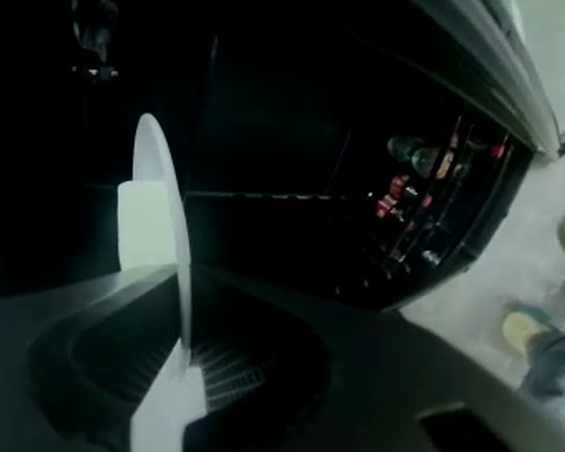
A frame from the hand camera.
Which one is farther, camera-wise: the spot at pixel (x=397, y=256) or the spot at pixel (x=211, y=132)? spot at pixel (x=397, y=256)
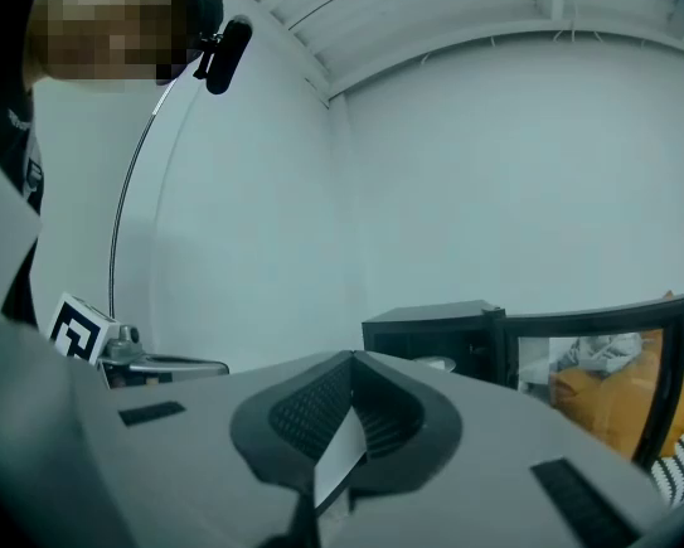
Which one is farther, camera-wise: the spot at pixel (x=255, y=378) or the spot at pixel (x=200, y=217)? spot at pixel (x=200, y=217)
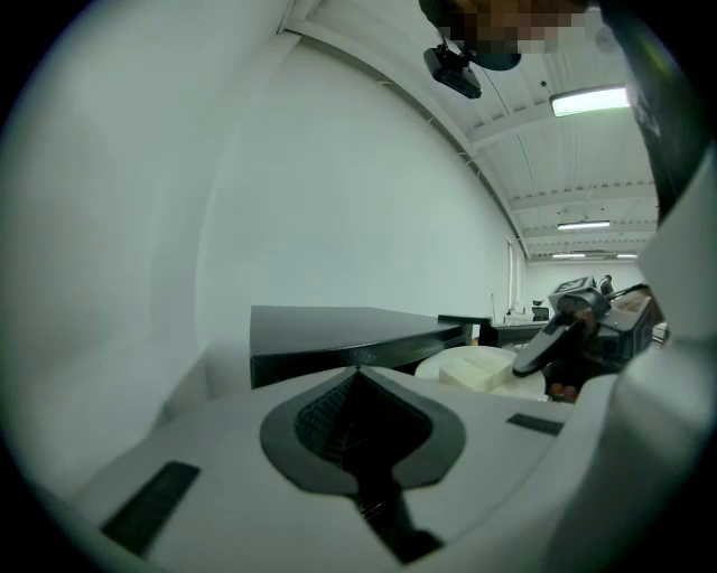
Which one is farther, camera-wise: the spot at pixel (x=469, y=344) or the spot at pixel (x=476, y=181)? spot at pixel (x=476, y=181)
